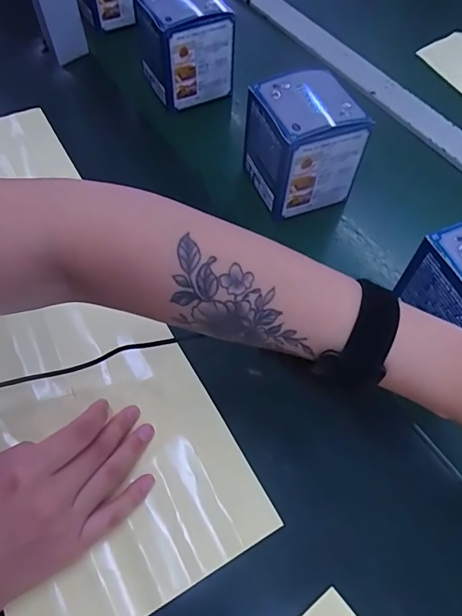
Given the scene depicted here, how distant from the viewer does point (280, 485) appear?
30.5 centimetres

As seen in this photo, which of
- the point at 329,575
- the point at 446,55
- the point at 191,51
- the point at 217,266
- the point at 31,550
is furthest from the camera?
the point at 446,55

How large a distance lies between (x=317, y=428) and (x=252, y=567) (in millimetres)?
100

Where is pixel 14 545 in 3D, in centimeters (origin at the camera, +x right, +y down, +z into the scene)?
(-11.8, 13.0, 24.9)

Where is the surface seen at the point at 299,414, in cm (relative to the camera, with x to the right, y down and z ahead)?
(4.9, 7.6, 32.6)

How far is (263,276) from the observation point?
0.728ft

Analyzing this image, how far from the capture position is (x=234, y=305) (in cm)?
22.3

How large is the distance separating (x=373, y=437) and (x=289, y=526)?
0.09 m

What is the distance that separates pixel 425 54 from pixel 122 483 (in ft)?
2.03

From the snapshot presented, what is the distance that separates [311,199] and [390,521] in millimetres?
278

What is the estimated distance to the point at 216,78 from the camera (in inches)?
20.30

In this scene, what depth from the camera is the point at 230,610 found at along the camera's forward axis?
0.27 meters

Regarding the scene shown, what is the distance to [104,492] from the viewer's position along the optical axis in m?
0.28

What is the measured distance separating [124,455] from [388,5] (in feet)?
3.02

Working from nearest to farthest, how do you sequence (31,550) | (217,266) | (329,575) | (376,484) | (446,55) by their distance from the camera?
(217,266) < (31,550) < (329,575) < (376,484) < (446,55)

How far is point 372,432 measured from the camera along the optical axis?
0.33 meters

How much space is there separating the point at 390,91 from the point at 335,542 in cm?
50.9

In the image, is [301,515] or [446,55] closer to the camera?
[301,515]

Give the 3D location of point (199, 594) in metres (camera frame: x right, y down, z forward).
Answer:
(-0.019, 0.171, 0.272)

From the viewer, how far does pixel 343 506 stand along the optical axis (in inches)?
11.99

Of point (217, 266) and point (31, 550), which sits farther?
point (31, 550)

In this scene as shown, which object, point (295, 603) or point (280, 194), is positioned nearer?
point (295, 603)

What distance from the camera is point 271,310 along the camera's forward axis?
225 mm
